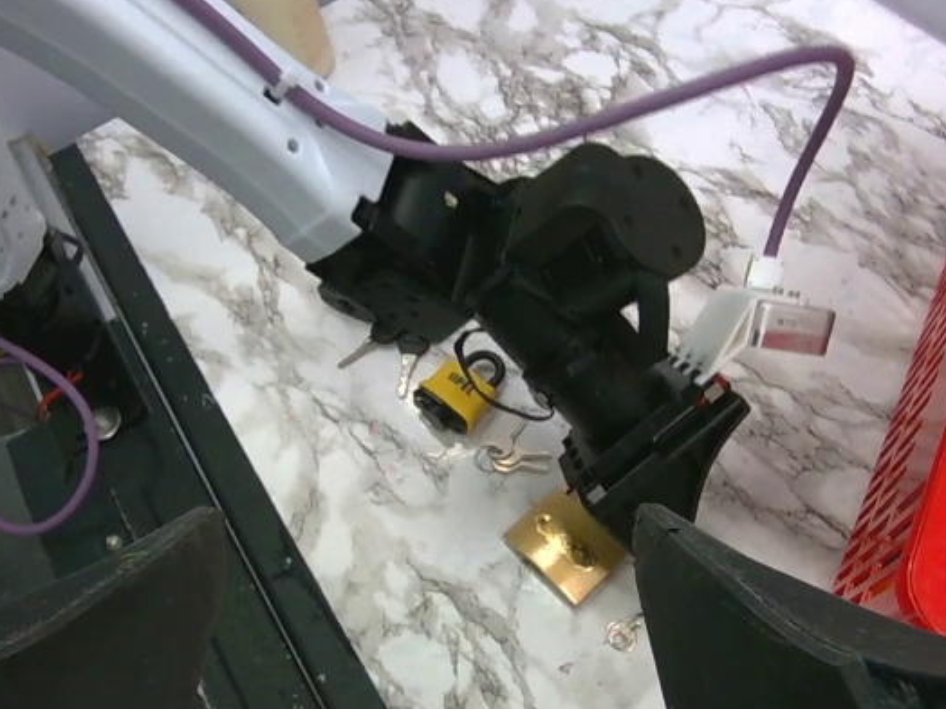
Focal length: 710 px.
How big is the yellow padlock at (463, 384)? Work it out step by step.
True span ≈ 7.2 cm
Endpoints: (432, 425), (488, 352)
Apparent span = √((488 - 432)² + (425 - 352)²) = 92 px
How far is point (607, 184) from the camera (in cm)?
28.7
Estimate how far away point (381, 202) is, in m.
0.31
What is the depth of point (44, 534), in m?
0.53
